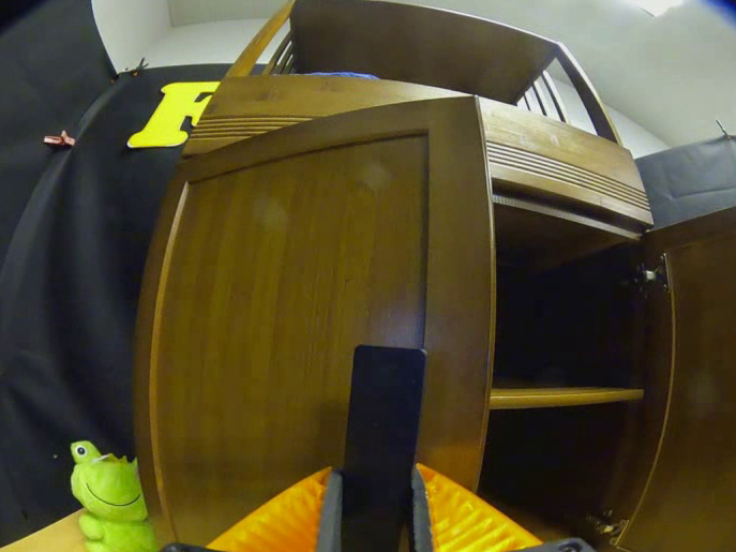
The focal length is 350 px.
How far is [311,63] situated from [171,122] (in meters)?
0.43

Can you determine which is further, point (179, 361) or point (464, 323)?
point (179, 361)

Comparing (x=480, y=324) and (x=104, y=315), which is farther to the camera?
(x=104, y=315)

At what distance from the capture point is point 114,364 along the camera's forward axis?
590 mm

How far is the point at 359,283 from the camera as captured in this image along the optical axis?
7.16 inches

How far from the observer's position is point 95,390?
0.56 meters

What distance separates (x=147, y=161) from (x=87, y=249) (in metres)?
0.30

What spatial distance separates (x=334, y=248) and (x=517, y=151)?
0.27m

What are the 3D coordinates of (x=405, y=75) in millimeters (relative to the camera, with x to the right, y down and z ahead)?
(94, -586, 736)

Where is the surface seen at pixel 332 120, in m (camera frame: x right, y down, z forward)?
(-0.024, -0.123, 0.216)

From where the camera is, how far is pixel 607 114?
0.42 m

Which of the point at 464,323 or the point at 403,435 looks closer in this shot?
the point at 403,435

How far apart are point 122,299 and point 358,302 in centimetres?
71.7

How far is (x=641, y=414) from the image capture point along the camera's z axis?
0.29m

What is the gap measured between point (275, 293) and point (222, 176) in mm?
133

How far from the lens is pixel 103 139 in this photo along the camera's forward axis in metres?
0.71

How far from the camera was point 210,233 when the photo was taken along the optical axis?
23.9 centimetres

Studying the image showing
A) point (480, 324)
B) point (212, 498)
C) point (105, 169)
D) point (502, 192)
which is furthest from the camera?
point (105, 169)

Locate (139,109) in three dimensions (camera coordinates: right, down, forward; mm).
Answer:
(-698, -616, 775)

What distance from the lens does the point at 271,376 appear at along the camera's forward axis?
0.611 feet

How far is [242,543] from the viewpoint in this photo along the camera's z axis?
6.9 cm

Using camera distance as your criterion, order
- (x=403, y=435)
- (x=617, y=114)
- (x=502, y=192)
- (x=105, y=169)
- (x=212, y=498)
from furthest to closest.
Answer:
1. (x=617, y=114)
2. (x=105, y=169)
3. (x=502, y=192)
4. (x=212, y=498)
5. (x=403, y=435)

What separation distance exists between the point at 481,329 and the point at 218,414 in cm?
17.5
